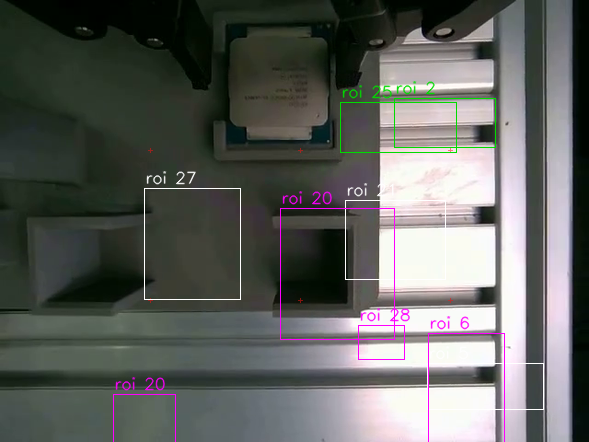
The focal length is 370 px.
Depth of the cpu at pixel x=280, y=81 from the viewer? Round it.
Roughly 6in
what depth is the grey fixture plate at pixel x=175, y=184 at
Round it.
Roughly 7in
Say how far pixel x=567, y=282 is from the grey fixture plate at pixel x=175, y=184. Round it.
Roughly 8in
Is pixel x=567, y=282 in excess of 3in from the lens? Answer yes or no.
Yes
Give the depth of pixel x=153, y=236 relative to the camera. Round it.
Roughly 7in
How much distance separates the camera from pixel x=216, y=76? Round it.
Roughly 7in
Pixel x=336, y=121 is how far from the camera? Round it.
Roughly 6in
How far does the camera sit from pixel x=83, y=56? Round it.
Roughly 7in
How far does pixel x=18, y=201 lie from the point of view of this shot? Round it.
Roughly 7in
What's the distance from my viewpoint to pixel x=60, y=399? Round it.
Roughly 7in
